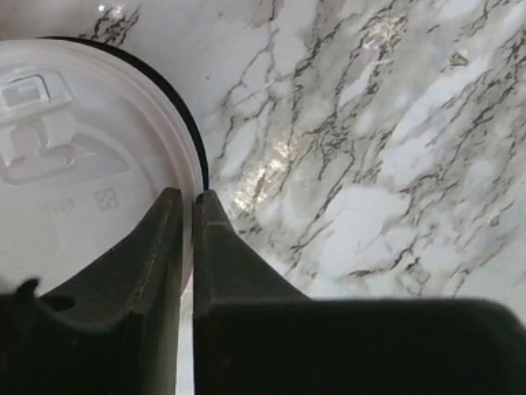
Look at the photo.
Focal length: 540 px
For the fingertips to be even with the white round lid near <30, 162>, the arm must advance 22 millimetres.
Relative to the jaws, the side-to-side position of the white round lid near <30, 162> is 52 millimetres to the left.
